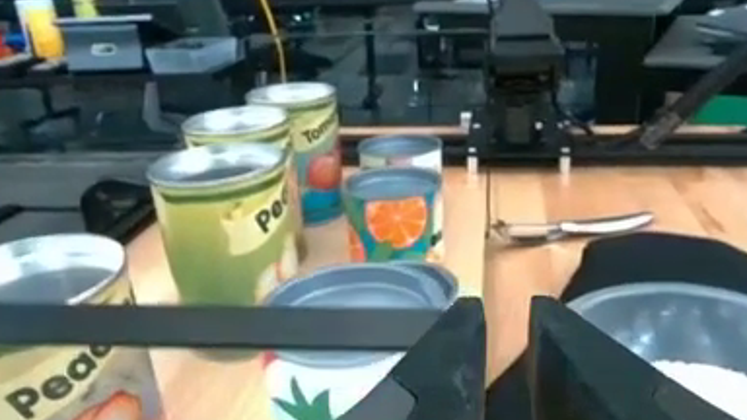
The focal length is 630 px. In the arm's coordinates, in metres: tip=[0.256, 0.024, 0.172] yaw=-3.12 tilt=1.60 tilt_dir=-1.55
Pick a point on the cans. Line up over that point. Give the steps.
Cans: at (222, 205)
Spot straight below the gripper: below the picture
Gap right in the picture ≈ -0.117 m
Gap up in the picture ≈ 0.187 m
Picture right, in the arm's axes = (cos(yaw), sin(yaw)) = (cos(-3.12), sin(-3.12)) = (-1.000, -0.022)
Picture up, in the arm's axes = (-sin(yaw), cos(yaw)) = (0.022, -1.000)
Move = gap right · picture right + gap up · picture up = -0.117 · (-1.000, -0.022) + 0.187 · (0.022, -1.000) = (0.121, -0.184) m
New position = tip + move = (0.256, 0.024) + (0.121, -0.184) = (0.377, -0.160) m
Distance to move = √(0.121² + (-0.184)²) = 0.220 m
Lined up before moving (within 0.02 m)? 0.220 ≥ 0.02, so no
